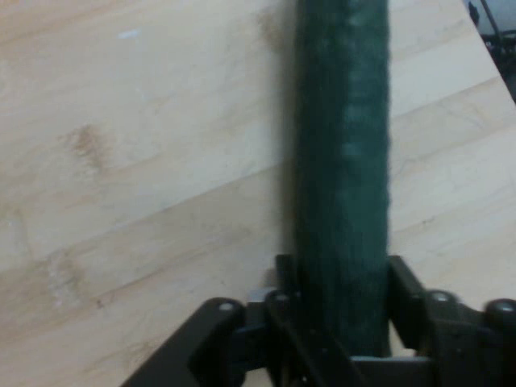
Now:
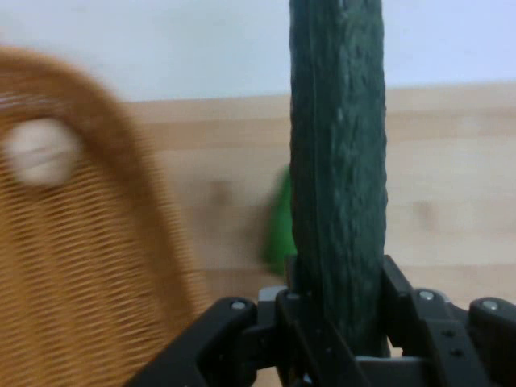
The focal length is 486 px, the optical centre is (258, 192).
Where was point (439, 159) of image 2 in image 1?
[103, 66]
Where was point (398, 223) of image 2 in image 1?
[65, 191]
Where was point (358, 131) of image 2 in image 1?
moved
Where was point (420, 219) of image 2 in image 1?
[98, 172]
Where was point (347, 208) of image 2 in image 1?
moved
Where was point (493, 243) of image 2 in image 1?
[219, 171]
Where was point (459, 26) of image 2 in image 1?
out of view
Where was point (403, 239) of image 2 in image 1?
[80, 214]
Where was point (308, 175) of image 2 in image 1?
moved
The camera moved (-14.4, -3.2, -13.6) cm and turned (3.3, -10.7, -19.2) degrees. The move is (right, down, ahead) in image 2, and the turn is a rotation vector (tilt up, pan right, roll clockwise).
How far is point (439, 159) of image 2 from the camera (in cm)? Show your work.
Match in image 1: (103, 66)
Lens distortion: small
With the camera's turn undone = (103, 66) rotated by (-3.3, 10.7, 19.2) degrees = (241, 72)
Parallax in x = 241 - 439 = -198 px
Pixels from centre = 241 - 258 = -17 px
Depth = (focal length * move right - pixels from centre * move ahead) / parallax = (486 * (-14.4) - (-17) * (-13.6)) / (-198) = (-6998.4 - 231.2) / (-198) = -7229.6 / (-198) = 36.5 cm
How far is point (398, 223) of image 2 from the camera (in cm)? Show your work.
Match in image 1: (65, 191)
Lens distortion: small
With the camera's turn undone = (65, 191) rotated by (-3.3, 10.7, 19.2) degrees = (168, 172)
Parallax in x = 168 - 398 = -230 px
Pixels from centre = 168 - 258 = -90 px
Depth = (focal length * move right - pixels from centre * move ahead) / parallax = (486 * (-14.4) - (-90) * (-13.6)) / (-230) = (-6998.4 - 1224) / (-230) = -8222.4 / (-230) = 35.7 cm
